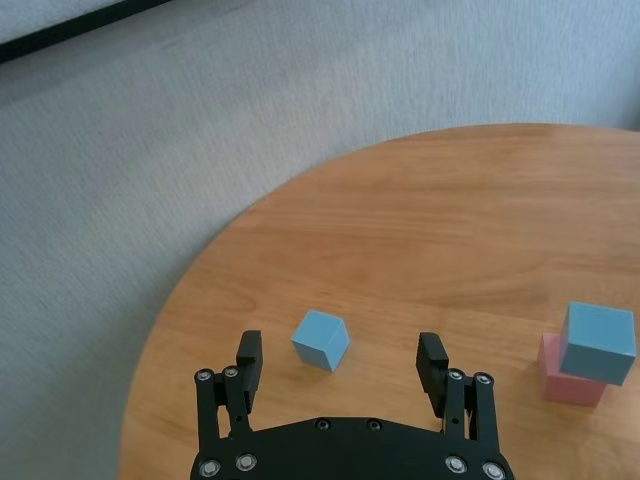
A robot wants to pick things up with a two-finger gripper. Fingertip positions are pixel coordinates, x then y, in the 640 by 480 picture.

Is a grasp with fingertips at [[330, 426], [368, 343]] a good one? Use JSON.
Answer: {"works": false, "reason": "misses"}

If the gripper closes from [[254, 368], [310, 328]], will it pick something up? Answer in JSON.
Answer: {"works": false, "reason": "finger_hits_object"}

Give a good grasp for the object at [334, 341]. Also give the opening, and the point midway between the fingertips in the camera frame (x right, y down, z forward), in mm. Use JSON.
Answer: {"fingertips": [[285, 338], [363, 363]], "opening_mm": 71, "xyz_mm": [5, 84, 309]}

